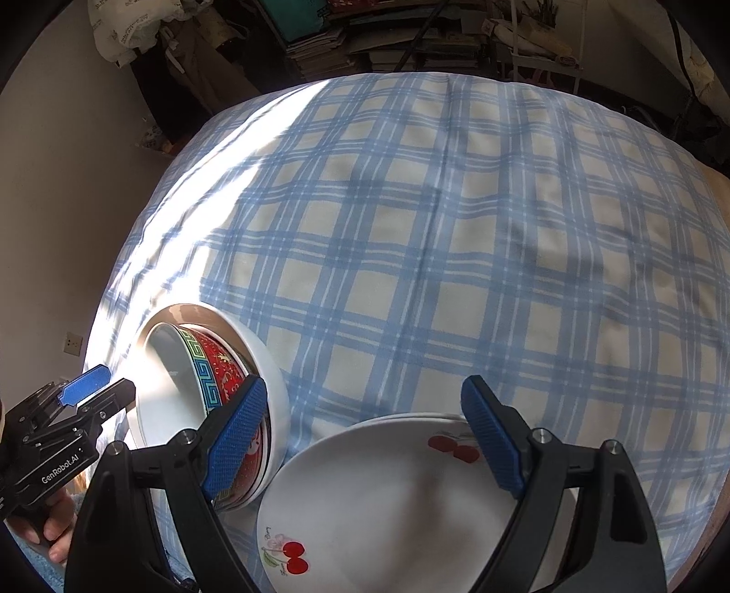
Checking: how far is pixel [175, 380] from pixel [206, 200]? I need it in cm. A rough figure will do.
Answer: 22 cm
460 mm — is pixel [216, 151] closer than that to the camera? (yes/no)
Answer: Yes
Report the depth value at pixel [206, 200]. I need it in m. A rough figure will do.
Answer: 0.27 m
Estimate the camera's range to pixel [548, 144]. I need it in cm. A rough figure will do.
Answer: 17 cm
